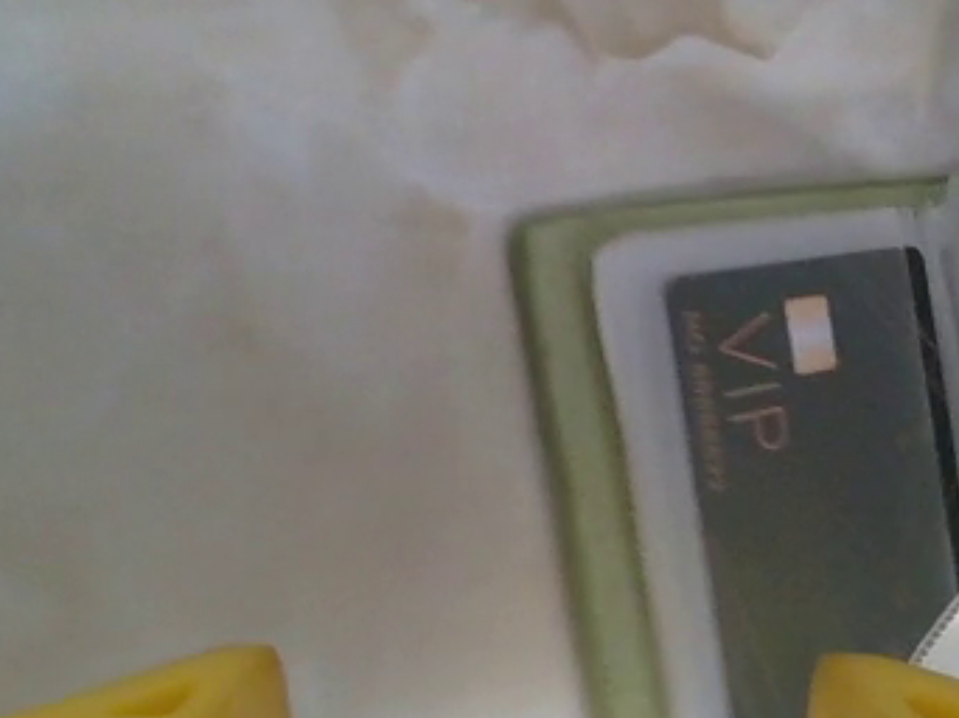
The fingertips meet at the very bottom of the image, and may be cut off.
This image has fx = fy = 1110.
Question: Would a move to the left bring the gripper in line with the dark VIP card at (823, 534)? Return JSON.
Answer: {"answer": false}

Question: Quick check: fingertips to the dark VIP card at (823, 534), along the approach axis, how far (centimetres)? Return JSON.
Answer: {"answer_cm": 6.6}

